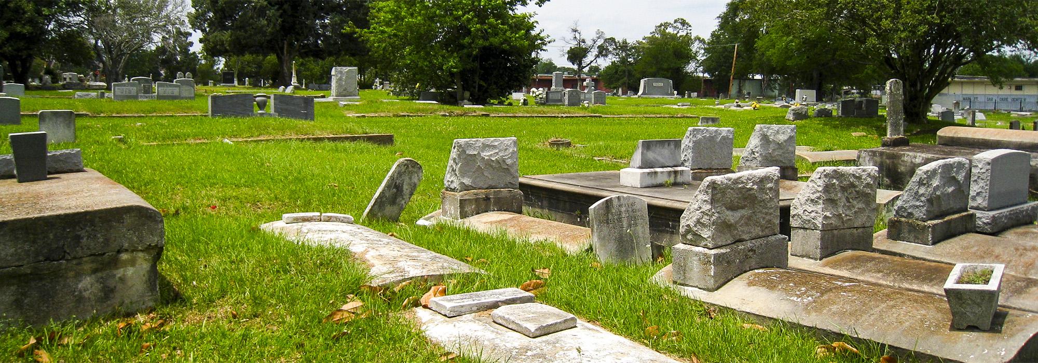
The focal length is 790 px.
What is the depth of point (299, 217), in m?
6.523
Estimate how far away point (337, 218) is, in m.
6.672
